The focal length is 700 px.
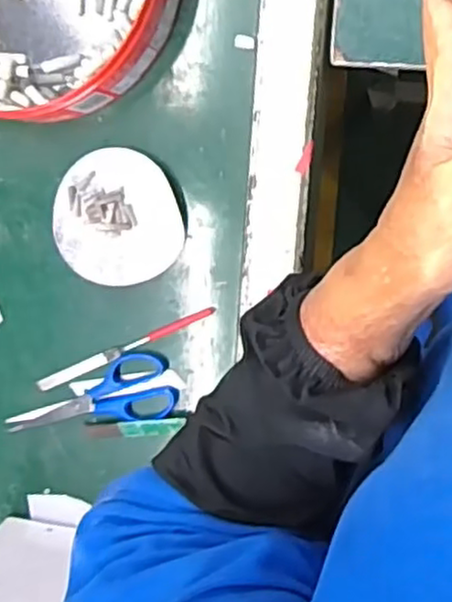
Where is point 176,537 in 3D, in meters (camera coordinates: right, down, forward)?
(-0.023, 0.111, 0.337)

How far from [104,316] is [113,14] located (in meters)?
0.25

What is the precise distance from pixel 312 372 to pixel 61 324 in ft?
1.24

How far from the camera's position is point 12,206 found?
0.62 metres

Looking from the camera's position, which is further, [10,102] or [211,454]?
[10,102]

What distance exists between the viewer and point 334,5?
1.740 ft

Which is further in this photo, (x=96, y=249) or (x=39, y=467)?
(x=39, y=467)

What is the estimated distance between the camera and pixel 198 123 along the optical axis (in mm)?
571

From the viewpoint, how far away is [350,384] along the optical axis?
0.30 meters

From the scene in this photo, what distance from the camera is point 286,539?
1.050ft

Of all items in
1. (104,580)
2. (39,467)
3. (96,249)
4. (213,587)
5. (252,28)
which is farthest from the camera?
(39,467)

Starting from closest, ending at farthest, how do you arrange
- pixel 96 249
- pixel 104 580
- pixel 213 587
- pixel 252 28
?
pixel 213 587, pixel 104 580, pixel 252 28, pixel 96 249

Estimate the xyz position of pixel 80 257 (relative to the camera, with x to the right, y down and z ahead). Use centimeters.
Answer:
(-12.4, -3.8, 60.5)

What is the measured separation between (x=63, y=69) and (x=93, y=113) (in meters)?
0.04

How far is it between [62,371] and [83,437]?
0.213 feet

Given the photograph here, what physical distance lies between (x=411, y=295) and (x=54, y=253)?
413 millimetres

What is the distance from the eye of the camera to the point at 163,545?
1.097 ft

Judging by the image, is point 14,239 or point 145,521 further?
point 14,239

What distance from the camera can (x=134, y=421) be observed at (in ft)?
2.06

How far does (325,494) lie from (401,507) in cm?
7.8

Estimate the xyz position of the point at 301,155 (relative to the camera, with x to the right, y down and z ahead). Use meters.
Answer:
(0.060, -0.117, 0.551)

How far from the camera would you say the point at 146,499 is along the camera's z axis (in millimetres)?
363

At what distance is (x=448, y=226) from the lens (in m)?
0.25
